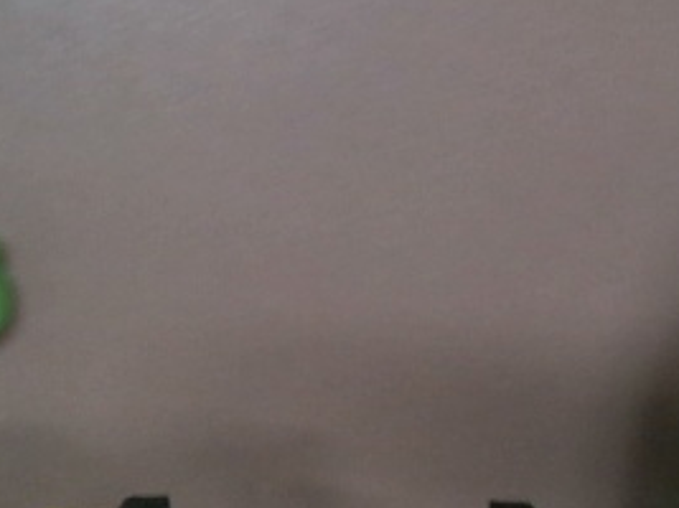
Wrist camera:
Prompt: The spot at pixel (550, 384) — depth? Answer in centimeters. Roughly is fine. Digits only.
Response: 21

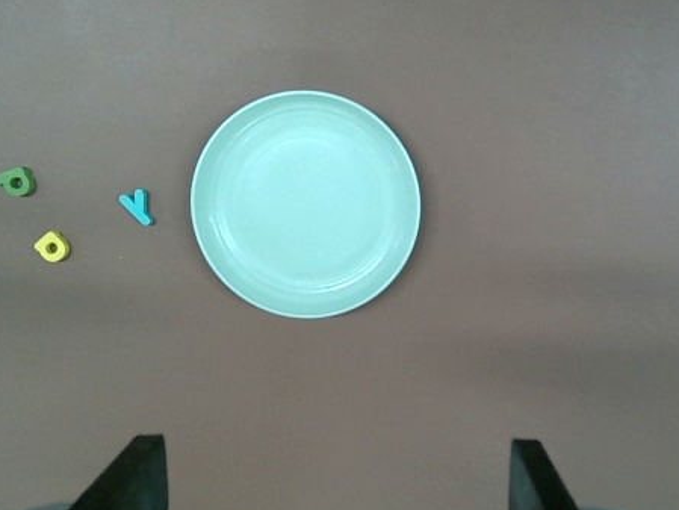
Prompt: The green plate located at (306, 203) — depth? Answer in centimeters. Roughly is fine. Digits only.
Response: 53

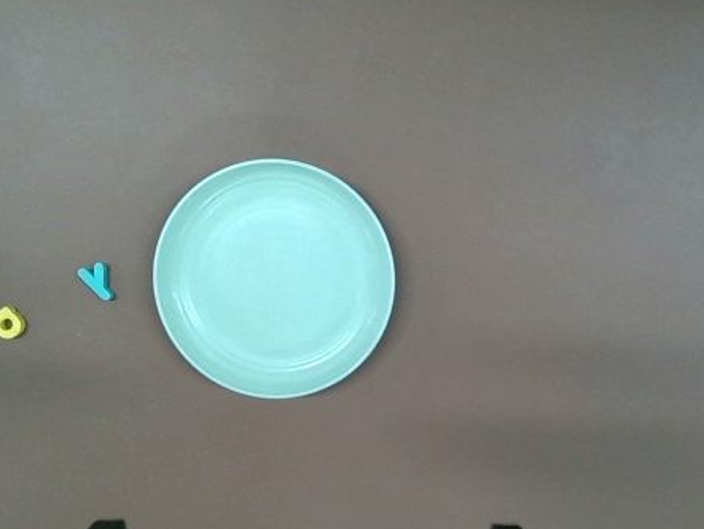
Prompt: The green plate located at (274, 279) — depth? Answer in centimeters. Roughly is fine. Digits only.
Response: 53

